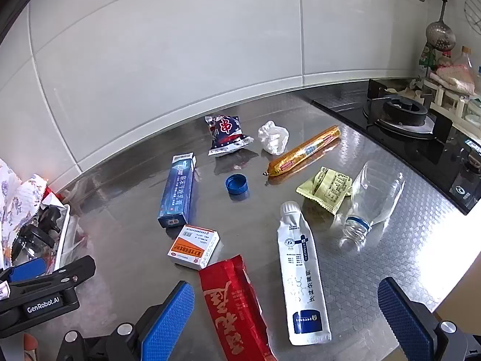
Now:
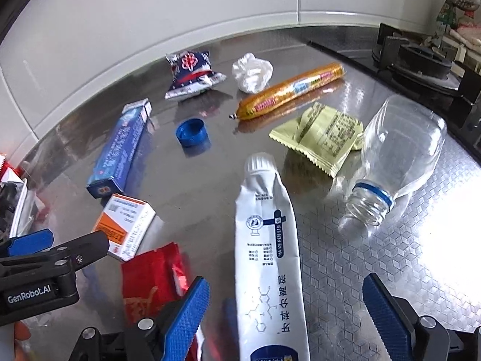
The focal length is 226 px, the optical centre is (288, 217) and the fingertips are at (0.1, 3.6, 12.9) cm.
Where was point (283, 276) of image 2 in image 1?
[308, 270]
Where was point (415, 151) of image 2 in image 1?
[382, 196]
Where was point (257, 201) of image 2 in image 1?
[290, 230]
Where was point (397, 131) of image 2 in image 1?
[371, 184]
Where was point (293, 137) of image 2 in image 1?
[310, 192]
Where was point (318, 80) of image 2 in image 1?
[322, 142]
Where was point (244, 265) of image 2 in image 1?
[286, 266]
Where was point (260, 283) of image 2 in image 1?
[296, 275]
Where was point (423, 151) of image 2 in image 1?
[387, 195]
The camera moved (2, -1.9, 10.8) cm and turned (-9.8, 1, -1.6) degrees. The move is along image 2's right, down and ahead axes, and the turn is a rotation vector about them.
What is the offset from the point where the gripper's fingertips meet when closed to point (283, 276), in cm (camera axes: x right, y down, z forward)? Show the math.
In image 1: (308, 270)
Lens distortion: small
With the camera's turn undone = (308, 270) rotated by (9.8, -1, 1.6) degrees = (303, 231)
Shift in y = 231 − 276 = -45 px
Pixels from centre = 231 − 217 = 14 px
Depth = (focal length × move down − pixels from centre × move ahead) / shift = (226 × (-1.9) − 14 × 10.8) / (-45) = (-429.4 − 151.2) / (-45) = -580.6 / (-45) = 12.9 cm
Right of the camera = (x − centre x) × depth / focal length = (283 − 288) × 12.9 / 226 = -0.3 cm
Down from the camera = (y − centre y) × depth / focal length = (276 − 217) × 12.9 / 226 = 3.4 cm
From the fingertips = (right, down, depth) − fingertips = (-0.3, 3.4, 12.9) − (0.1, 3.6, 12.9) = (-0.4, -0.2, 0.0) cm
Would the fingertips close on that exact spot? yes
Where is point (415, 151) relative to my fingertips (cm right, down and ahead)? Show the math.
In image 1: (382, 196)
Lens distortion: too large to triangulate
Depth ≈ 12.7 cm
Right of the camera ≈ 8.4 cm
Down from the camera ≈ -4.4 cm
From the fingertips = (right, down, depth) − fingertips = (8.4, -4.4, 12.7) − (0.1, 3.6, 12.9) = (8.3, -8.0, -0.2) cm
Would the fingertips close on that exact spot? no
